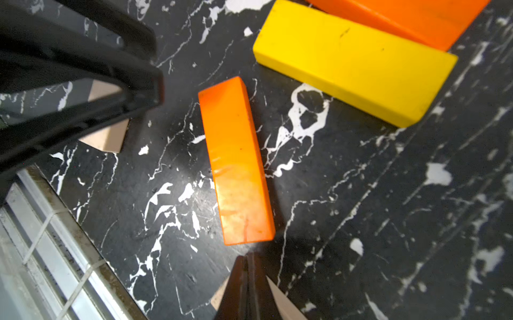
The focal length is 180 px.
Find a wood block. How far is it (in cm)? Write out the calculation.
Position in the image: (385, 74)
Edge pixels: (258, 35), (436, 94)
Size in the image = sqrt((436 - 258)**2 + (94 - 35)**2) = 188 px
True size ~ 9.0 cm
Depth = focal length * true size / size in the image = 180 * 9.0 / 188 = 8.6 cm
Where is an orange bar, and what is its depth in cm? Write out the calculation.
Position in the image: (228, 126)
Edge pixels: (211, 166), (260, 157)
Size in the image = sqrt((260 - 211)**2 + (166 - 157)**2) = 50 px
True size ~ 2.9 cm
Depth = focal length * true size / size in the image = 180 * 2.9 / 50 = 10.4 cm
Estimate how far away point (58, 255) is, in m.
0.157
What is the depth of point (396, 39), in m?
0.085
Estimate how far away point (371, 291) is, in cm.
9.3
